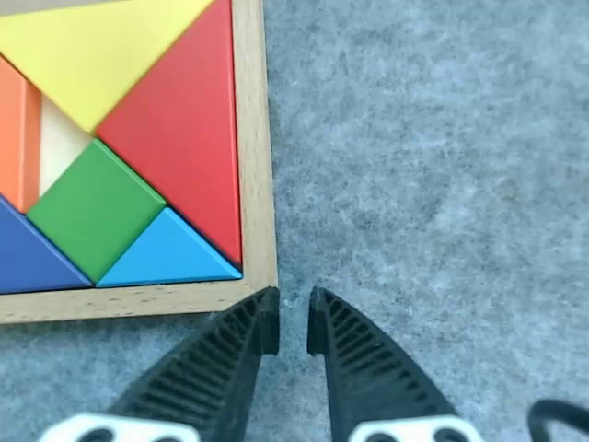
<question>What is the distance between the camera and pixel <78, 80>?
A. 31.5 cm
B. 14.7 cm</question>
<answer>B</answer>
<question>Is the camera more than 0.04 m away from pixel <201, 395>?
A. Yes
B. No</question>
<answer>A</answer>
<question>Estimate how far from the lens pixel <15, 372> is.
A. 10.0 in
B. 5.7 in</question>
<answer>B</answer>
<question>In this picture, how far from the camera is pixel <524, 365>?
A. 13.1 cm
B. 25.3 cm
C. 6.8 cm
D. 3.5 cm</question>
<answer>A</answer>
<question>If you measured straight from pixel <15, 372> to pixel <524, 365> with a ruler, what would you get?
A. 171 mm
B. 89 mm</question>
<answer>A</answer>
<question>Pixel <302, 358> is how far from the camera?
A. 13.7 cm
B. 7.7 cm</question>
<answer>A</answer>
